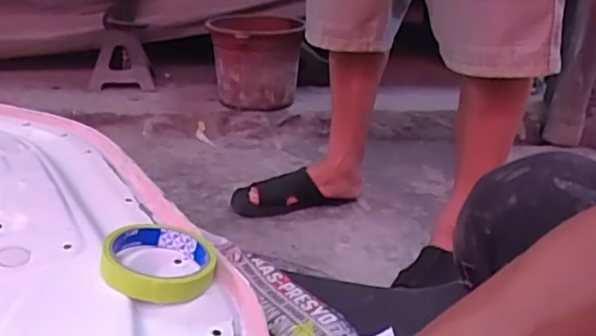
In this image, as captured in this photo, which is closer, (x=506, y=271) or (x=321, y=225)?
(x=506, y=271)

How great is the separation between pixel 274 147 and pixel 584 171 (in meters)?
1.111

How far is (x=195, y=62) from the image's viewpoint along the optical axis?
186.6 centimetres

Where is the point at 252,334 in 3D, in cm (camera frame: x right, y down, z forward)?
(-3.4, 12.3, 43.6)

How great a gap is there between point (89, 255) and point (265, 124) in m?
1.059

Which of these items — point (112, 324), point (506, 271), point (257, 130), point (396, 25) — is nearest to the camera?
point (506, 271)

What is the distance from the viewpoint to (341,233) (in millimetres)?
1120

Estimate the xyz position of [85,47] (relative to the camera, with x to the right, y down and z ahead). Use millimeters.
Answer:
(-660, -374, 1764)

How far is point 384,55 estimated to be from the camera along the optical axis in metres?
1.014

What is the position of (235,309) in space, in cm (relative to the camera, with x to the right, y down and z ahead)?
(-4.9, 11.1, 46.1)

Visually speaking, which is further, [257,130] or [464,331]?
[257,130]

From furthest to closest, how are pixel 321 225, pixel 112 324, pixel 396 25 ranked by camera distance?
1. pixel 321 225
2. pixel 396 25
3. pixel 112 324

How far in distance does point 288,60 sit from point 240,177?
1.368 ft

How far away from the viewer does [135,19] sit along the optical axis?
5.875 feet

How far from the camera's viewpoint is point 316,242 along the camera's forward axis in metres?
1.081

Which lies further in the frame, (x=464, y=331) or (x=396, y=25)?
(x=396, y=25)

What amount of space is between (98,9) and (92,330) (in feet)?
4.998

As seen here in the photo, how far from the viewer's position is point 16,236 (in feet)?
1.642

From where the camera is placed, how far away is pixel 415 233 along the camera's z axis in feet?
3.736

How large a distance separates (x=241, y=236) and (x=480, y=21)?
1.858 feet

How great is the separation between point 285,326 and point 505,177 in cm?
23.1

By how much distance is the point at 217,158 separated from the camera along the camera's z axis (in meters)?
1.397

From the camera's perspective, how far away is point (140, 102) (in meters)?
1.613
